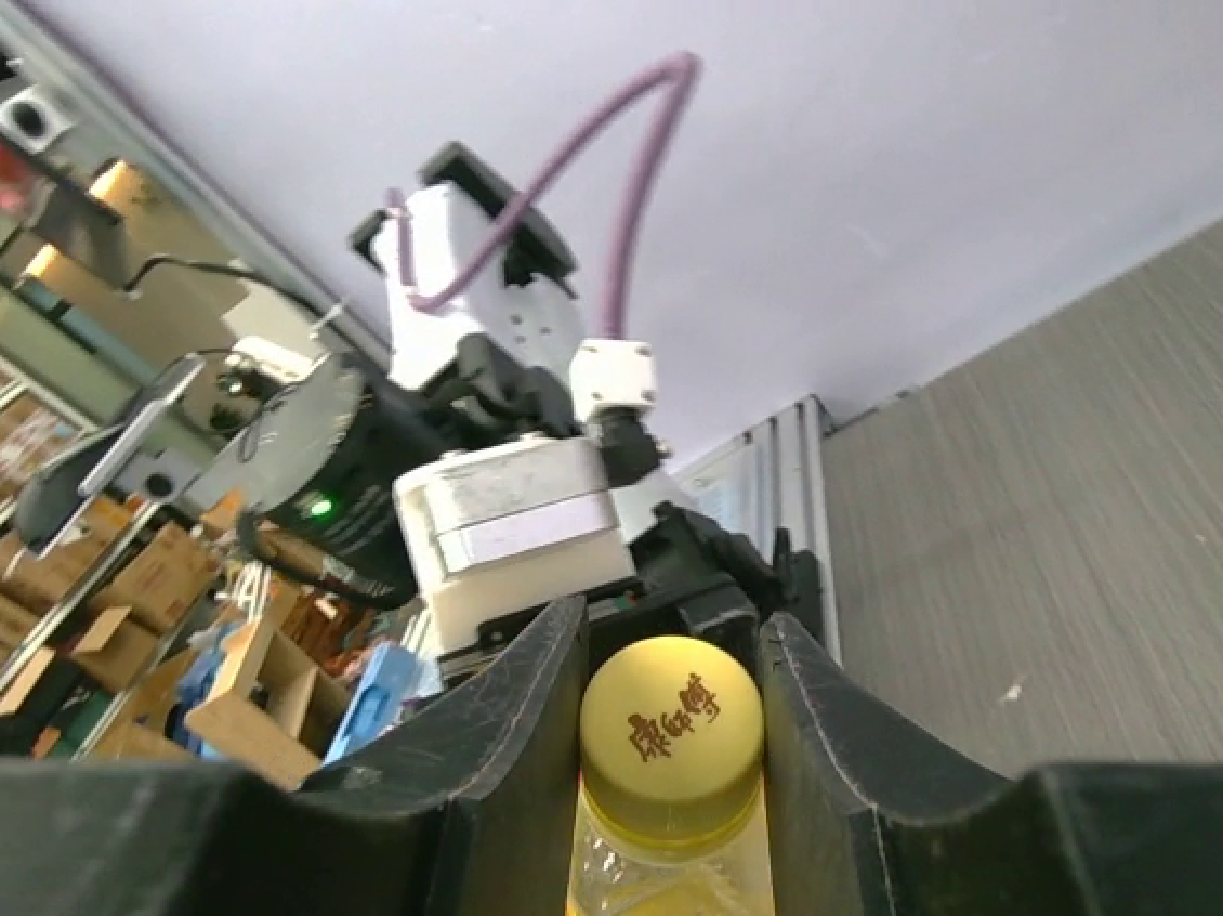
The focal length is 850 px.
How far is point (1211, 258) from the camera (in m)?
0.574
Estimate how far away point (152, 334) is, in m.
3.664
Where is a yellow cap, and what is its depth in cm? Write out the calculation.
Location: (674, 709)
Edge pixels: (672, 637), (672, 845)
Apparent size = 845 - 637 = 208 px
Physical size ≈ 2.9 cm
Depth = focal length × physical size / apparent size = 850 × 2.9 / 208 = 11.9 cm
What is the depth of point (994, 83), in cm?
61.1
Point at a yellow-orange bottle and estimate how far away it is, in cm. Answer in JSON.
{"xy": [669, 914], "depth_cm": 15.3}
